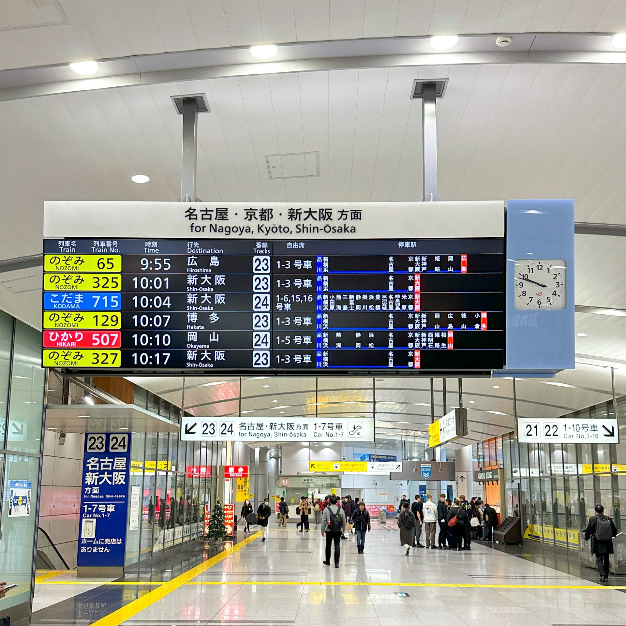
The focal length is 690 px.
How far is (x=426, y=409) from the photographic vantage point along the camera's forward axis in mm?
26453

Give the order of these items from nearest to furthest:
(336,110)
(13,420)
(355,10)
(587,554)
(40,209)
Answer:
(355,10), (336,110), (40,209), (13,420), (587,554)

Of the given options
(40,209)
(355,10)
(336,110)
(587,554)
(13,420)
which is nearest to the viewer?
(355,10)

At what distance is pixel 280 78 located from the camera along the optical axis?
4910 millimetres

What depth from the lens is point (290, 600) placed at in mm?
10836

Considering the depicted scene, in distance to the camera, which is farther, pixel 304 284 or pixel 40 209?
pixel 40 209

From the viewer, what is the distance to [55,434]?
663 inches

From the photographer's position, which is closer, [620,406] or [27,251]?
[27,251]

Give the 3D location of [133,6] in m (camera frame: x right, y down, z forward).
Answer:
(-1.05, -1.79, 4.02)

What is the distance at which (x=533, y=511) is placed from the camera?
82.3ft

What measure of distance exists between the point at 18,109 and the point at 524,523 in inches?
982

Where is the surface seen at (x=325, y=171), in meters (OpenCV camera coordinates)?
(0.12, -1.32, 6.43)

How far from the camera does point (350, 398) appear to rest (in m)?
24.5

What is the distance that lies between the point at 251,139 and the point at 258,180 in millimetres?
886

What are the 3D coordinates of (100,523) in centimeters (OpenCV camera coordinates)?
(-453, 449, 1466)

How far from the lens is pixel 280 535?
28281mm

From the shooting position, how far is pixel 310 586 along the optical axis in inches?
487

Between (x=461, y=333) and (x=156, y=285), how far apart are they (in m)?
2.13

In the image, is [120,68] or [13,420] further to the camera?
[13,420]

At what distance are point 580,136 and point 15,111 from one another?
4.45 m

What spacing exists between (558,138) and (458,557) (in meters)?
15.2

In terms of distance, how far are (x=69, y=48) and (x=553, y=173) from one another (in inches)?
169

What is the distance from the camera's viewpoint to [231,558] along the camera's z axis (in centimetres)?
1780
